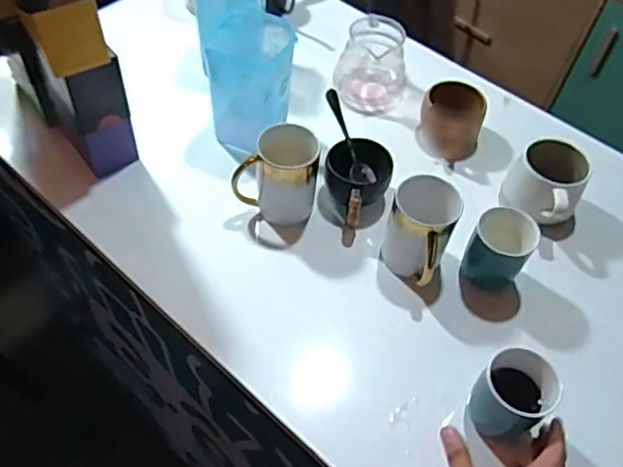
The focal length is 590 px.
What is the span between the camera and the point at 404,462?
55.8 centimetres

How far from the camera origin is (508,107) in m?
0.870

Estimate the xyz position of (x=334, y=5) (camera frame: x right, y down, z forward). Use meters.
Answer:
(0.038, -0.383, 0.989)

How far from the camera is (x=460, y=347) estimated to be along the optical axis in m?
0.620

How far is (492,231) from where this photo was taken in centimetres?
64.5

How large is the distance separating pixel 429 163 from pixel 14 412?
3.876 ft

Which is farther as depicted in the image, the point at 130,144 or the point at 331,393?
the point at 130,144

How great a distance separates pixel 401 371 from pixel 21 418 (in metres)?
1.149

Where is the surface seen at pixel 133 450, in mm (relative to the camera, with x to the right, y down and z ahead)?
(-412, 504, 1338)

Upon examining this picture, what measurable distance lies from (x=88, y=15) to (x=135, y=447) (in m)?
1.070

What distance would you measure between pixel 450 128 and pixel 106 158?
43.6cm

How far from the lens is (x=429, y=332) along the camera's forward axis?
0.633 meters

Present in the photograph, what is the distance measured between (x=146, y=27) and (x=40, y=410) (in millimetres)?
988

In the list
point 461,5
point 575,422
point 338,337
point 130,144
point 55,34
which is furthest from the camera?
point 461,5

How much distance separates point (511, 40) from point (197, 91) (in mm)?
1092

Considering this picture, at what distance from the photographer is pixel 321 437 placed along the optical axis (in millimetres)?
579

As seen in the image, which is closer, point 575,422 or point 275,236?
point 275,236

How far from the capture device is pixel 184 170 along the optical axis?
0.753 metres

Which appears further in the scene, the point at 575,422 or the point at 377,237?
the point at 575,422

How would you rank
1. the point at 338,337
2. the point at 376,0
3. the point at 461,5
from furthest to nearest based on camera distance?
1. the point at 461,5
2. the point at 376,0
3. the point at 338,337

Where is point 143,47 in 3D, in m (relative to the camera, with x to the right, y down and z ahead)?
(-0.247, -0.274, 0.857)

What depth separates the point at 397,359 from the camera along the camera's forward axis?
622 mm

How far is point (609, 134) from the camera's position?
1.559 metres
